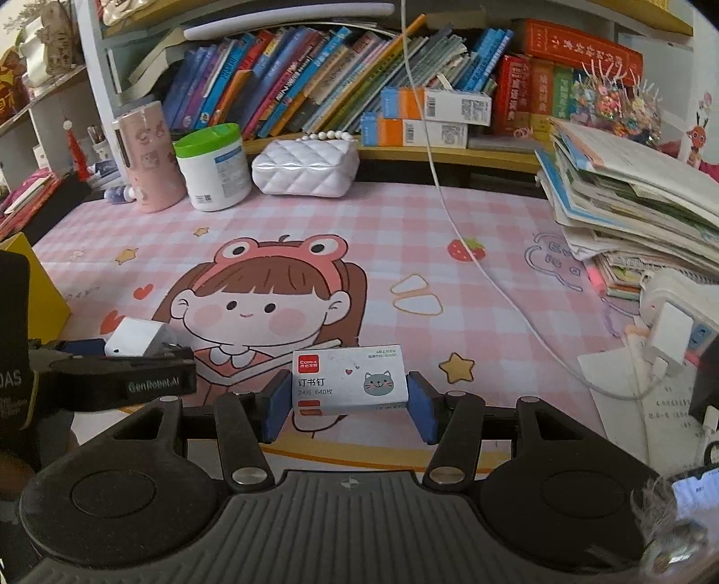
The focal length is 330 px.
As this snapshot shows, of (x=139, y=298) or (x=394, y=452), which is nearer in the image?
(x=394, y=452)

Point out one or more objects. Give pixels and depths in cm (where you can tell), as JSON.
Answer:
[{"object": "plug", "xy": [134, 337], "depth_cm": 22.8}, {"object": "white cable", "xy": [449, 215]}, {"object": "small white staple box", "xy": [349, 380], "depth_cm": 14.0}]

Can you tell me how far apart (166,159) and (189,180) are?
8.9cm

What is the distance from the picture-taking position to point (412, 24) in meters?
0.33

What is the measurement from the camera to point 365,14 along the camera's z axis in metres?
0.34

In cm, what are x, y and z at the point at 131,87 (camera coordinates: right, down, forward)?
(-38.6, -37.7, 41.8)

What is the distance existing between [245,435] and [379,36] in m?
0.51

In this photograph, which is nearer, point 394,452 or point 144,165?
point 394,452

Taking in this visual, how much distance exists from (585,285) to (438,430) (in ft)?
0.88

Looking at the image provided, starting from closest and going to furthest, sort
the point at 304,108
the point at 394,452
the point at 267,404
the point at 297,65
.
the point at 267,404 < the point at 394,452 < the point at 297,65 < the point at 304,108

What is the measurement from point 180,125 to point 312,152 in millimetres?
327

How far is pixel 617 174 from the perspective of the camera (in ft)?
0.61

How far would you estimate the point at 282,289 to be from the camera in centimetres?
29.5

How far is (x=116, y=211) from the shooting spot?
0.48 m

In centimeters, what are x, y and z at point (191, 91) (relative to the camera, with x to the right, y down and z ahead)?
(-27.3, -36.3, 46.1)

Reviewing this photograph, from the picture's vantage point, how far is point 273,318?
0.885 feet

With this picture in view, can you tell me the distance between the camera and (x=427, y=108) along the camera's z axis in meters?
0.38

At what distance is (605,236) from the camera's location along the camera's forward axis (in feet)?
0.76
